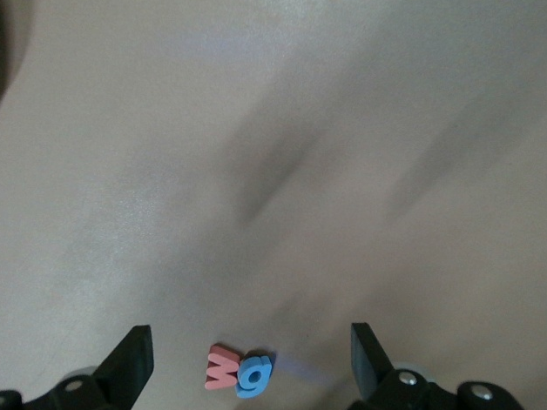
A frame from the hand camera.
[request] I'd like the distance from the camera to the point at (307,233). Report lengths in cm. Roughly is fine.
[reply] Around 22 cm.
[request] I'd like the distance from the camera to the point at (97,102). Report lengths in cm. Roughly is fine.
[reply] Around 19 cm.
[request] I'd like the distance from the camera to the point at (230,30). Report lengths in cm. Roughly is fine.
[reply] Around 18 cm.
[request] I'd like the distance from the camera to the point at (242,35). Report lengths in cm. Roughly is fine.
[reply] Around 18 cm.
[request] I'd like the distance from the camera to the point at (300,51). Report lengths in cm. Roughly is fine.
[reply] Around 19 cm.
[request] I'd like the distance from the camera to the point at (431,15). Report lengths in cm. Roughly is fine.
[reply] Around 18 cm.
